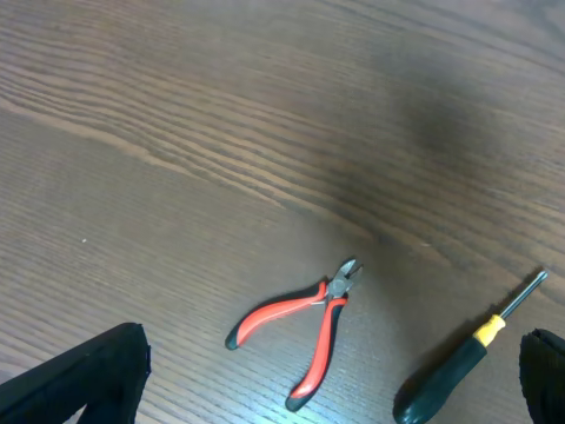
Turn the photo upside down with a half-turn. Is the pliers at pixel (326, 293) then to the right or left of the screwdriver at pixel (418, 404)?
Right.
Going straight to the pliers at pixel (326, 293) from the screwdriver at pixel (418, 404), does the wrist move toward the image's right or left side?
Left.
